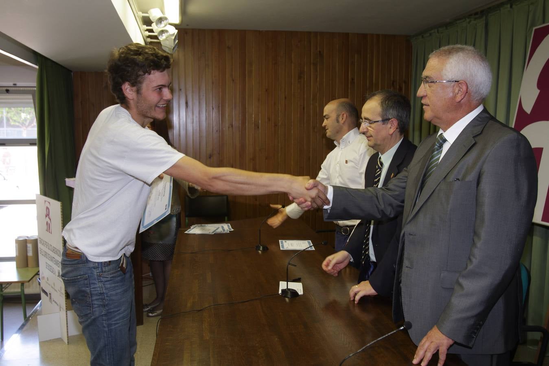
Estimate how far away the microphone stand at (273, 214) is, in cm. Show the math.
Edge pixels: (282, 205), (257, 251)
Actual size across the line of sight: about 33.5 cm
Size in the image = sqrt((282 - 257)^2 + (251 - 205)^2) = 52 px
Focal length: about 430 px
Distance from the camera = focal length * actual size / size in the image = 430 * 33.5 / 52 = 277.0 cm
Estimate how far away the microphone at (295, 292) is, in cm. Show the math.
Edge pixels: (305, 247), (289, 298)
Actual size across the line of sight: about 23.5 cm
Size in the image = sqrt((305 - 289)^2 + (298 - 247)^2) = 53 px
Distance from the camera = focal length * actual size / size in the image = 430 * 23.5 / 53 = 190.7 cm
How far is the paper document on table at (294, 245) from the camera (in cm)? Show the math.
Edge pixels: (279, 244), (312, 244)
Actual size across the line of sight: about 22.1 cm
Size in the image = 312 - 279 = 33 px
Distance from the camera = focal length * actual size / size in the image = 430 * 22.1 / 33 = 288.0 cm
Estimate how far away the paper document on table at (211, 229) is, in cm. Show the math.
Edge pixels: (185, 231), (233, 229)
Actual size across the line of sight: about 38.4 cm
Size in the image = sqrt((233 - 185)^2 + (231 - 229)^2) = 48 px
Distance from the camera = focal length * actual size / size in the image = 430 * 38.4 / 48 = 344.0 cm
